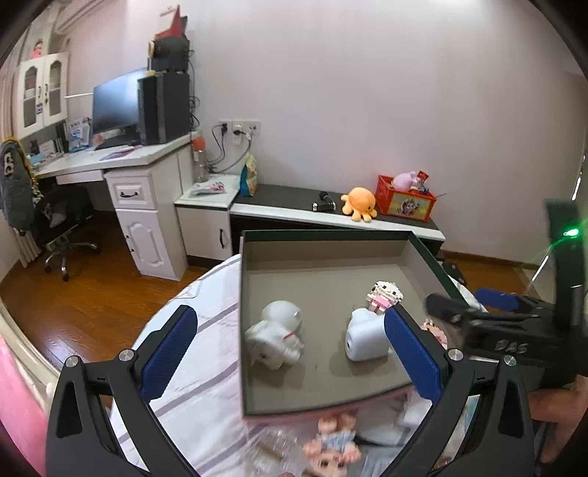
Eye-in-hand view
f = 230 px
How far is point (389, 394) from where the picture was taken, in millimetres?
=> Looks like 151 mm.
How far is point (233, 261) from where the picture was taken, in millimetres?
=> Looks like 345 mm.
How far is point (343, 165) from where the picture was taken, in millimetres?
=> Looks like 1263 mm.
How far is point (305, 60) from where the picture was taken, in millimetres?
=> Looks like 919 mm.
How far is point (113, 284) from where the picture was taken, in millimetres?
=> Looks like 1075 mm.
How far is point (239, 221) from where the picture was taken, in millimetres?
=> Looks like 1117 mm.
